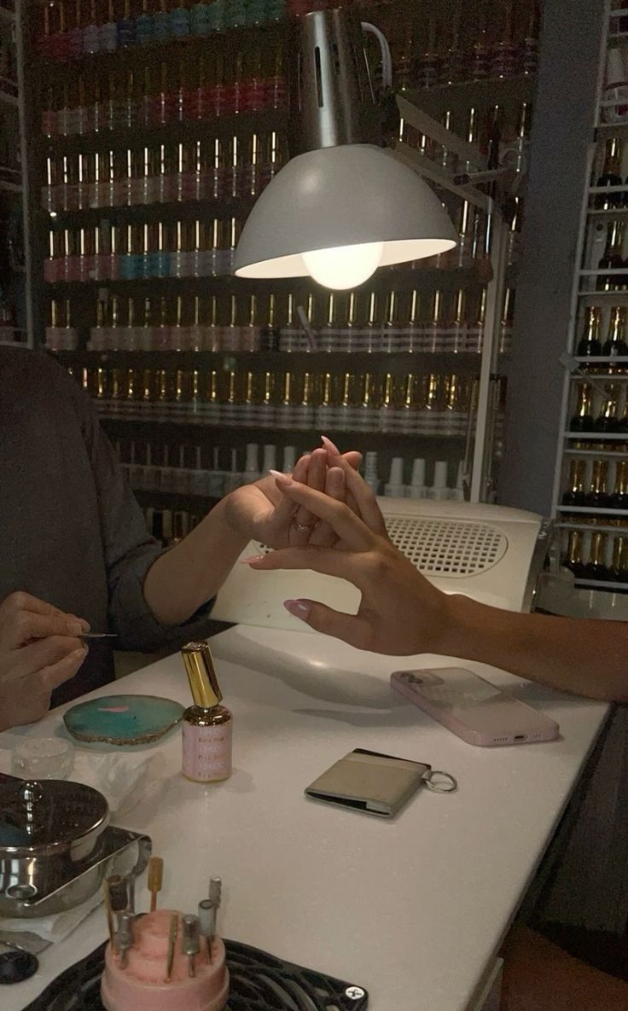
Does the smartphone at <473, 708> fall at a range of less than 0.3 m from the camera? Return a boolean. false
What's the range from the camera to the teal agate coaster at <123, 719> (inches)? 31
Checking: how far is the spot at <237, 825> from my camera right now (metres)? 0.66
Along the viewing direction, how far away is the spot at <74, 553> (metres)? 1.02
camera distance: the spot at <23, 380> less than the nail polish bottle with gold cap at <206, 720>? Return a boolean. false
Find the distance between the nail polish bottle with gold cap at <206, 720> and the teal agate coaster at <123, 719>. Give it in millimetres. 102
